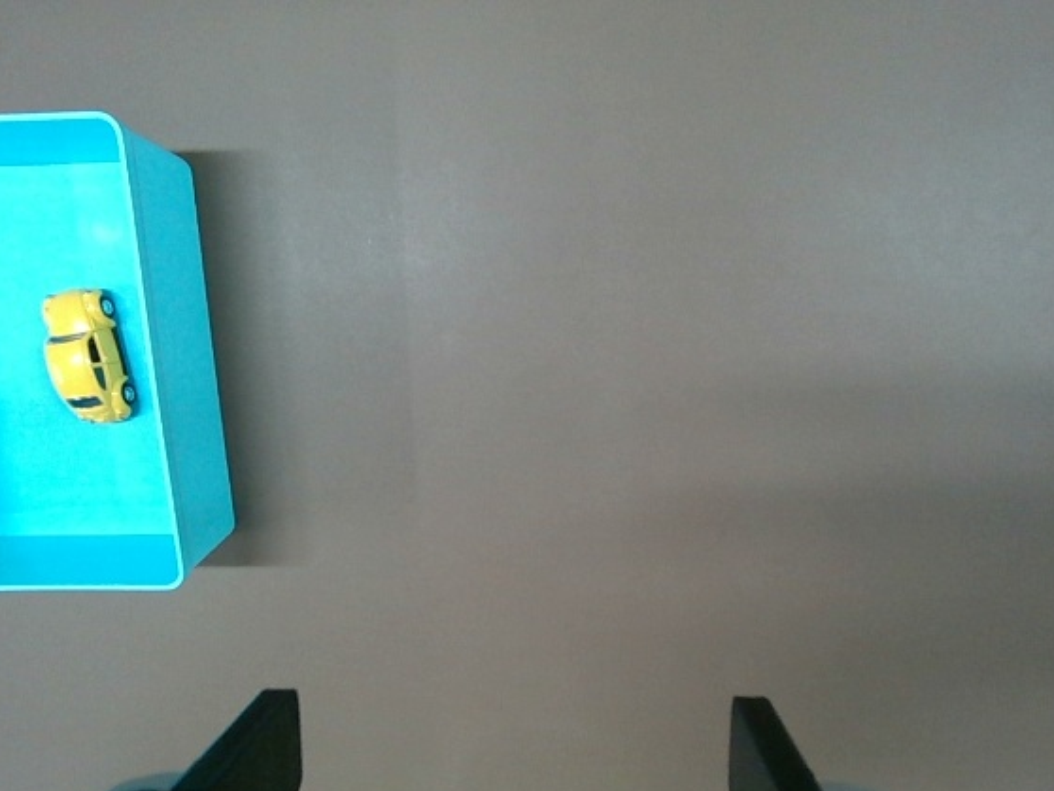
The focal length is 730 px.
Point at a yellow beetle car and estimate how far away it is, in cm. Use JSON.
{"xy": [85, 363], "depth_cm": 55.5}
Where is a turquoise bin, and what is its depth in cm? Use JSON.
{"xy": [68, 202], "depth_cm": 56.7}
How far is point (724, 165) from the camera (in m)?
0.541
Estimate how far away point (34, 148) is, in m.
0.515
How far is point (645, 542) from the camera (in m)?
0.605
